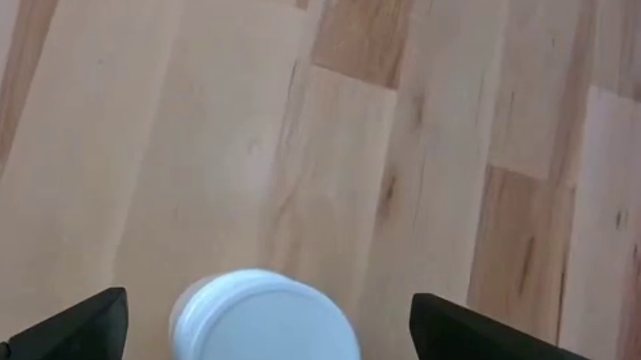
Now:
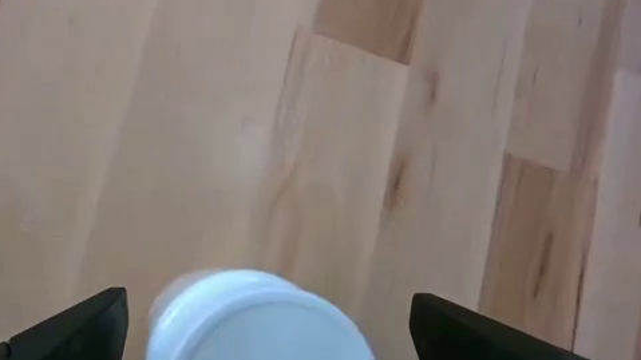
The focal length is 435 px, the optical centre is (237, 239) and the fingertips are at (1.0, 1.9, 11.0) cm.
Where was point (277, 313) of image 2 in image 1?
[275, 300]
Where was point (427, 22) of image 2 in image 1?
[412, 51]
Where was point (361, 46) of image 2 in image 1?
[354, 74]
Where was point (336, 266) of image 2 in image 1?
[335, 272]
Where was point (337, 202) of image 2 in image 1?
[335, 215]
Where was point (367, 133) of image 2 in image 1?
[360, 151]
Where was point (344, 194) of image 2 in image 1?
[341, 207]
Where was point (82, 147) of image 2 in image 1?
[111, 171]
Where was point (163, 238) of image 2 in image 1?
[183, 248]
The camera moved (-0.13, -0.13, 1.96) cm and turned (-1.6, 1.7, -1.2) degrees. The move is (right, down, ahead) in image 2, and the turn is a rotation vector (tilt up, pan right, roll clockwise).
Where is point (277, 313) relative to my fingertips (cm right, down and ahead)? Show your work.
Match in image 1: (275, 300)
Lens distortion: small
Corrected for the turn = (275, 300) rotated by (1.6, -1.7, 1.2) degrees = (261, 288)
Parallax in y = 288 - 313 = -25 px
Pixels from centre = 288 - 239 = 49 px
Depth = (focal length * move down - pixels from centre * move ahead) / parallax = (435 * (-0.13) - 49 * 1.96) / (-25) = (-56.55 - 96.04) / (-25) = -152.59 / (-25) = 6.1 cm
Right of the camera = (x - centre x) * depth / focal length = (277 - 237) * 6.1 / 435 = 0.6 cm
Down from the camera = (y - centre y) * depth / focal length = (313 - 239) * 6.1 / 435 = 1.0 cm
From the fingertips = (right, down, depth) - fingertips = (0.6, 1.0, 6.1) - (1.0, 1.9, 11.0) = (-0.4, -0.9, -4.9) cm
Is that point where the fingertips would close? no
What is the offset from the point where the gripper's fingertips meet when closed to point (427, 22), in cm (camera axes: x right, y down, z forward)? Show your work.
Match in image 1: (412, 51)
Lens distortion: small
Corrected for the turn = (412, 51) rotated by (1.6, -1.7, 1.2) degrees = (403, 42)
Parallax in x = 403 - 427 = -24 px
Pixels from centre = 403 - 237 = 166 px
Depth = (focal length * move right - pixels from centre * move ahead) / parallax = (435 * (-0.13) - 166 * 1.96) / (-24) = (-56.55 - 325.36) / (-24) = -381.91 / (-24) = 15.9 cm
Right of the camera = (x - centre x) * depth / focal length = (427 - 237) * 15.9 / 435 = 6.9 cm
Down from the camera = (y - centre y) * depth / focal length = (22 - 239) * 15.9 / 435 = -7.9 cm
From the fingertips = (right, down, depth) - fingertips = (6.9, -7.9, 15.9) - (1.0, 1.9, 11.0) = (5.9, -9.8, 4.9) cm
Is that point where the fingertips would close? no
